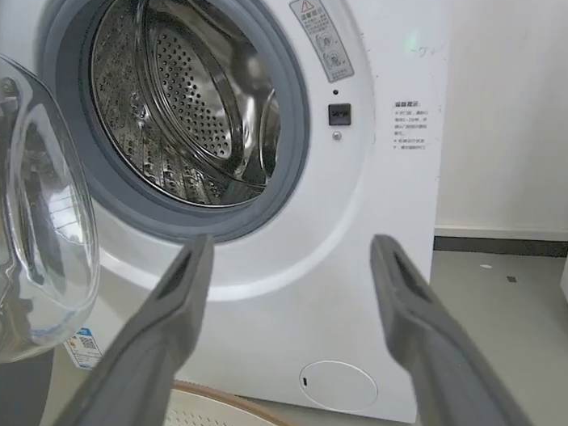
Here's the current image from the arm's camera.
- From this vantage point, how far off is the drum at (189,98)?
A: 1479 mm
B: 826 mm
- B
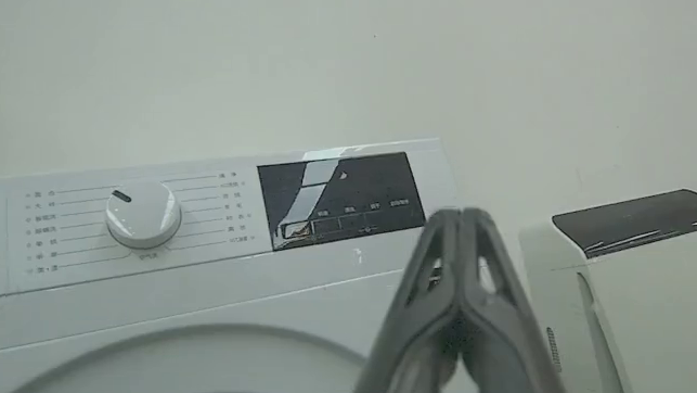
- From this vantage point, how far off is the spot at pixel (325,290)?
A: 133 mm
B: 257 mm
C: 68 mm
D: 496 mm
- D
